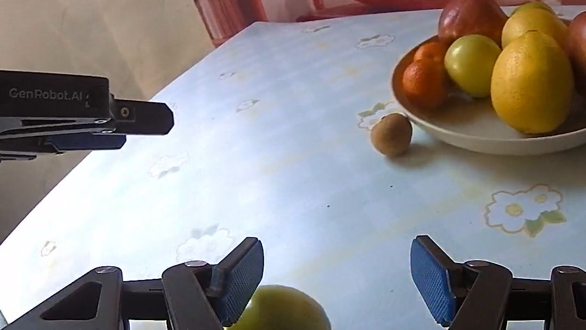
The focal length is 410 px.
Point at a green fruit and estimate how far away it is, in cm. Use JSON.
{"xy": [469, 60], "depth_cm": 27.0}
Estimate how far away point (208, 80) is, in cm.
52.1
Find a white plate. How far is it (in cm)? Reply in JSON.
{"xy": [466, 119], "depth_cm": 27.7}
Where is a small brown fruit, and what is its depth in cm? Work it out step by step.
Position in the image: (390, 137)
Opposite edges: (378, 150), (408, 120)
Size in the image = sqrt((408 - 378)**2 + (150 - 120)**2) = 42 px
Real size ~ 2.9 cm
Depth = focal length * real size / size in the image = 410 * 2.9 / 42 = 28.3 cm
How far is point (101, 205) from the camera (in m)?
0.339
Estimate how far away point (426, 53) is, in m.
0.313
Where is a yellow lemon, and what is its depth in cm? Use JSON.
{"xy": [530, 89], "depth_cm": 21.6}
